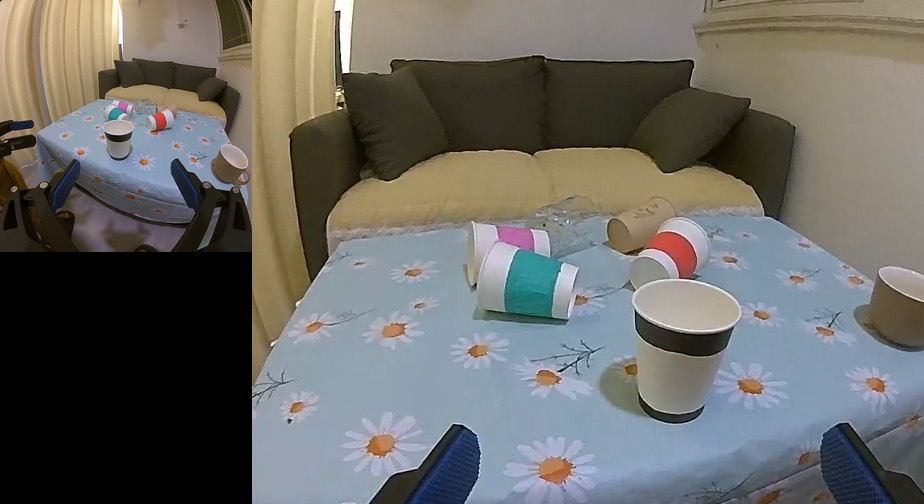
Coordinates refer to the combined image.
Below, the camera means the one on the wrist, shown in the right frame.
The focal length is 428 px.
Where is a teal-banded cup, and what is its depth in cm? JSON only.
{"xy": [526, 283], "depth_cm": 38.8}
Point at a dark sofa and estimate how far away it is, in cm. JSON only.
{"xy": [541, 139], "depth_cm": 133.7}
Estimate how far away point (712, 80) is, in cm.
144.6
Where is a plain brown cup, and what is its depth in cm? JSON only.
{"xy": [640, 224], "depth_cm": 56.8}
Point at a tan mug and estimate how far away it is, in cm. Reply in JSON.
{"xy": [913, 309], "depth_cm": 40.5}
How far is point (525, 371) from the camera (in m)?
0.35
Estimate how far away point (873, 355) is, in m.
0.42
